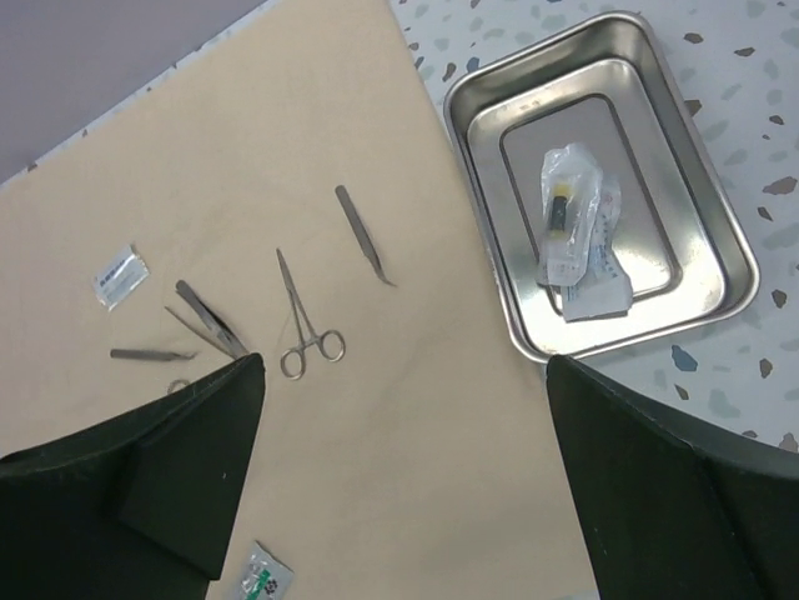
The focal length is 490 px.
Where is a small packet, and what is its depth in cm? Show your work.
Position in the image: (569, 174)
Edge pixels: (566, 285), (573, 143)
Size in the image = sqrt((573 - 566)^2 + (285 - 143)^2) = 142 px
True size ≈ 11.5 cm
Distance from the camera = focal length * true size / size in the image = 490 * 11.5 / 142 = 39.7 cm
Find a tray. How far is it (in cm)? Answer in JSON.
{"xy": [594, 86], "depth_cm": 39.7}
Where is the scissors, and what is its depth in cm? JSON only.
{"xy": [315, 340], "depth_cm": 44.1}
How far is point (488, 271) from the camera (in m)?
0.399
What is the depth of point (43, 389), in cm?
54.9
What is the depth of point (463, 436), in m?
0.382
